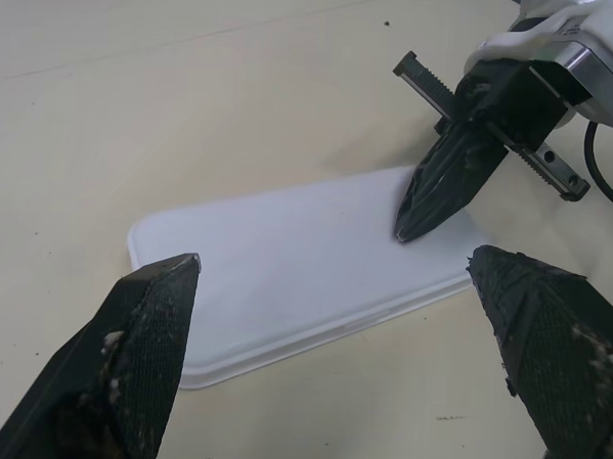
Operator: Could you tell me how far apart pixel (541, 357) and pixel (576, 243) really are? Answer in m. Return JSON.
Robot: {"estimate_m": 0.264}
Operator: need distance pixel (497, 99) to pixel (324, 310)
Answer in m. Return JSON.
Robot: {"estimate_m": 0.133}
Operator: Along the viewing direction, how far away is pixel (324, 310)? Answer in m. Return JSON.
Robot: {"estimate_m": 0.199}
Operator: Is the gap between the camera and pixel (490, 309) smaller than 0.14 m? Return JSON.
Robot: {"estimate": true}
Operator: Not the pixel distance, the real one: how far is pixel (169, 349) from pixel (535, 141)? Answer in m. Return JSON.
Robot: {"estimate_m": 0.197}
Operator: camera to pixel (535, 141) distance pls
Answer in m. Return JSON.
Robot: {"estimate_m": 0.200}
